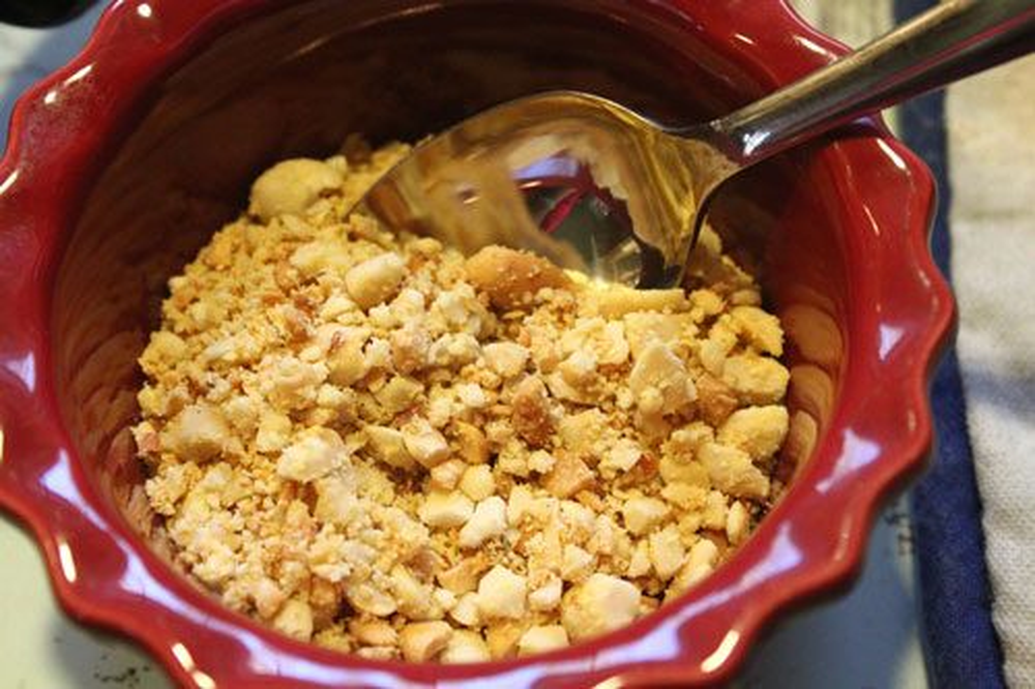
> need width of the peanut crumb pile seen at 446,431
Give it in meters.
0.078 meters
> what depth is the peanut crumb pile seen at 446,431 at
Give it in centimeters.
23.0 centimeters
